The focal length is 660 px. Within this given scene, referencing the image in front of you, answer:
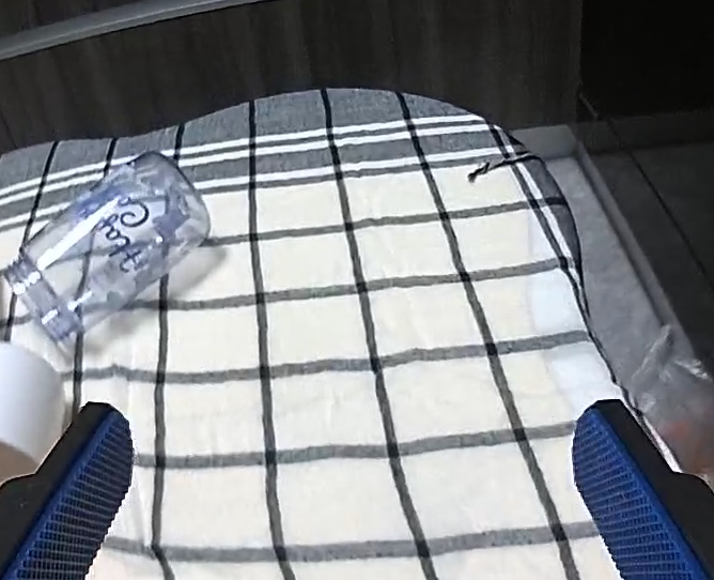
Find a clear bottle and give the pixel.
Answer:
[106, 259]

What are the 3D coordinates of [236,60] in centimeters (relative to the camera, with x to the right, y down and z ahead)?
(-19.1, -36.1, 99.0)

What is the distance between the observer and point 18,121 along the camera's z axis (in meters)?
1.027

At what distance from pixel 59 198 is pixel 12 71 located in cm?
64.7

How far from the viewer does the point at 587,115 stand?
1020 mm

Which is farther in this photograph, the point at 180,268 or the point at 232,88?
the point at 232,88

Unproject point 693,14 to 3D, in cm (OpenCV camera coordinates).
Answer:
(36.6, -29.0, 60.1)

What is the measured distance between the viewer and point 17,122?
1.027m

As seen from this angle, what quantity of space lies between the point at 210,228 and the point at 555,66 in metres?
0.828

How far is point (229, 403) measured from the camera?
0.340 meters

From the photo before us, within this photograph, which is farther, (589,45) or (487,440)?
(589,45)

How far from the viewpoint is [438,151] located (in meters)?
0.465

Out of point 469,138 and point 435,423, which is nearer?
point 435,423

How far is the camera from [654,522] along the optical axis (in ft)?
0.279

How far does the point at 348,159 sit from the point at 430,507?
0.268 metres

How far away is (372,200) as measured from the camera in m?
0.436

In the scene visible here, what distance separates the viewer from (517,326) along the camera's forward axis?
35.0 cm

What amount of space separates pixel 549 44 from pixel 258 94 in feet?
1.607
